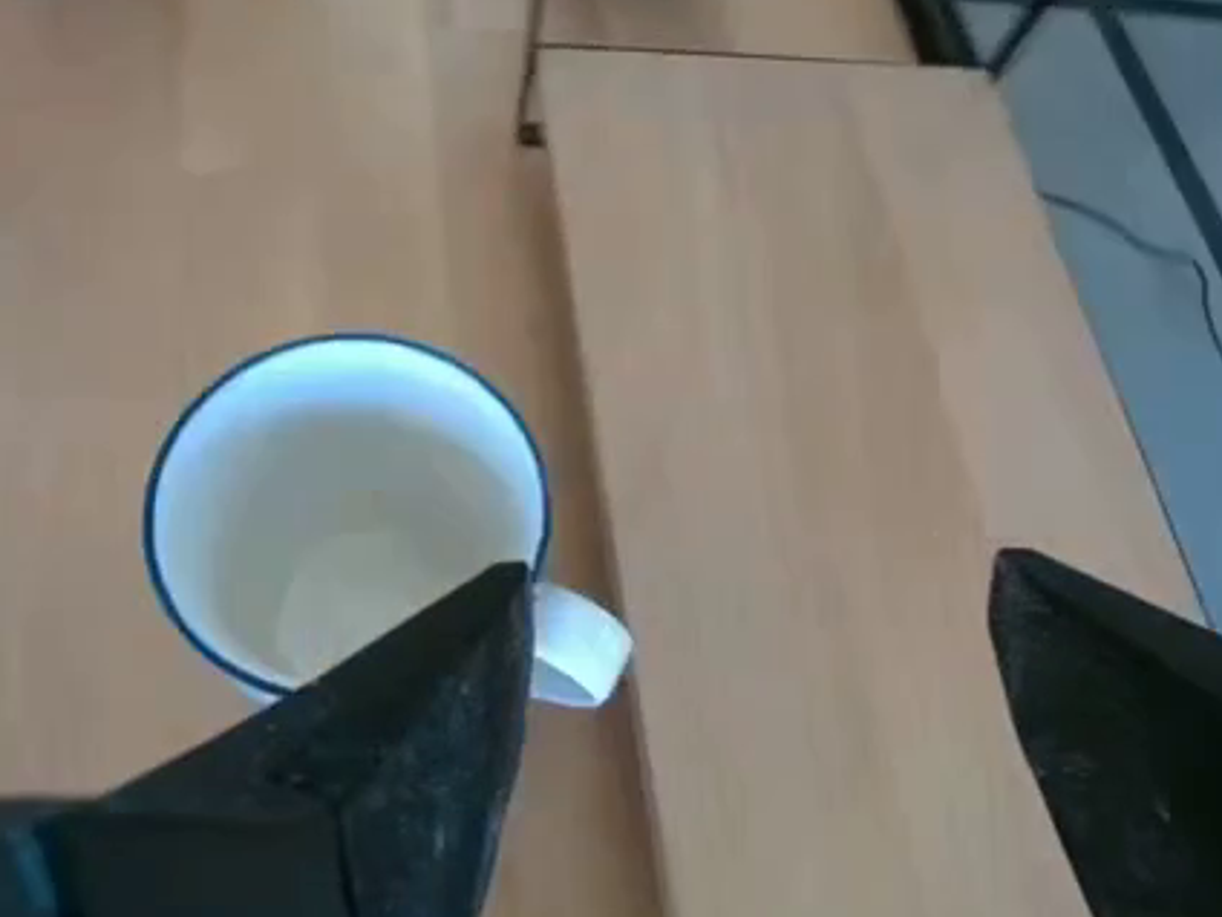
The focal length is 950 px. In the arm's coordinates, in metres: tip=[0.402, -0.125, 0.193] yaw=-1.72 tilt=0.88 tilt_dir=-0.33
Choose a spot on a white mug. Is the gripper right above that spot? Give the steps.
White mug: pixel (364, 416)
Spot straight below the gripper: (554, 833)
Error right in the picture ~ -0.061 m
Error up in the picture ~ 0.081 m
Picture right, in the arm's axes = (cos(yaw), sin(yaw)) = (cos(-1.72), sin(-1.72)) = (-0.149, -0.989)
Picture up, in the arm's axes = (-sin(yaw), cos(yaw)) = (0.989, -0.149)
Move = error right * picture right + error up * picture up = -0.061 * (-0.149, -0.989) + 0.081 * (0.989, -0.149) = (0.089, 0.048) m
Target = tip + move = (0.402, -0.125) + (0.089, 0.048) = (0.491, -0.077) m
Distance to move = sqrt(0.089**2 + 0.048**2) = 0.101 m
Lined up (within 0.02 m)? 0.101 >= 0.02, so no
